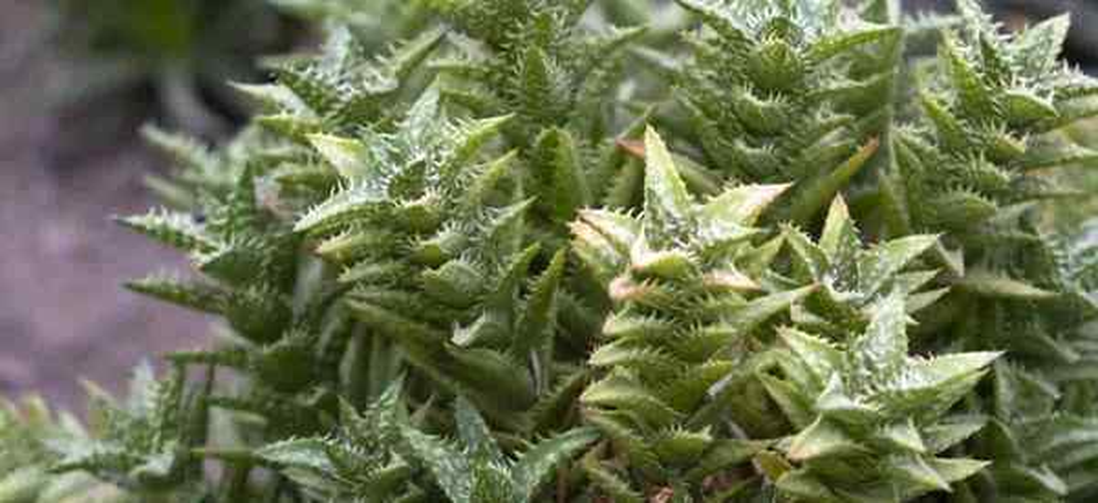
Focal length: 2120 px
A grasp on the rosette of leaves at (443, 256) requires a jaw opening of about 82mm.
